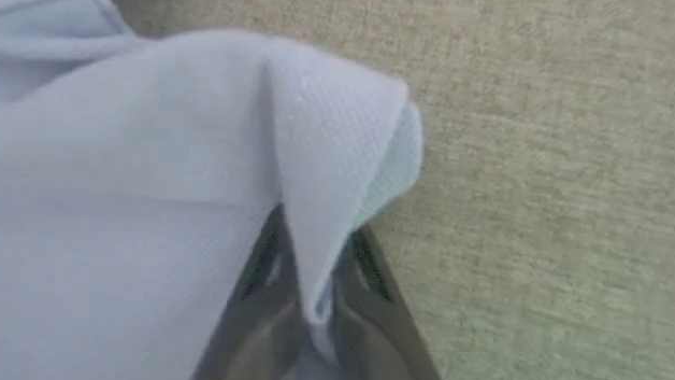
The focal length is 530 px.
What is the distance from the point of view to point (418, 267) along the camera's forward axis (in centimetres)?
9.1

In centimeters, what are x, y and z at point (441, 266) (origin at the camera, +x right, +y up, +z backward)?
(1.7, -1.3, -9.1)

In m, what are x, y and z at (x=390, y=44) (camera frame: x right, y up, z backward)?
(0.010, 0.027, -0.098)

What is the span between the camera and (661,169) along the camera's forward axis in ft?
0.306

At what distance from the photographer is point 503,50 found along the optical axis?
0.097 metres

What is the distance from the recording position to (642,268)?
0.297 feet

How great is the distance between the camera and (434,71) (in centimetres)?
9.7

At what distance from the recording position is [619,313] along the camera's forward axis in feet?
0.291

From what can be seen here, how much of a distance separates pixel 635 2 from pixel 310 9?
58 millimetres

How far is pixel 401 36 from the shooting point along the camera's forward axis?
0.323ft

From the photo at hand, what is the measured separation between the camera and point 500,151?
3.73 inches

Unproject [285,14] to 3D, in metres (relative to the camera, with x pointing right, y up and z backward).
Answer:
(-0.010, 0.034, -0.099)

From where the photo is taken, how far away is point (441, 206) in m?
0.093
